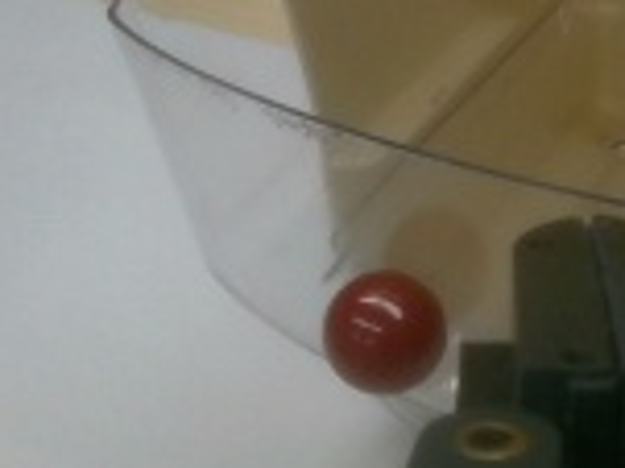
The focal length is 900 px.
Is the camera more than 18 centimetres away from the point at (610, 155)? yep
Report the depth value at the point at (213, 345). 32.1 centimetres, roughly.
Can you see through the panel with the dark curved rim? Yes, the panel with the dark curved rim is see-through.
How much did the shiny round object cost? I can't tell what it cost from a photo.
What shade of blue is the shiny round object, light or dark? Red
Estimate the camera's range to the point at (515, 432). The depth is 7.1 centimetres.
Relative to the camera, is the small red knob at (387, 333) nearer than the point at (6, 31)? yep
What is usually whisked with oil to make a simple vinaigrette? Vinegar
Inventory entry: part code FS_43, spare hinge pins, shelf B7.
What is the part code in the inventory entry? The part code is FS_43.
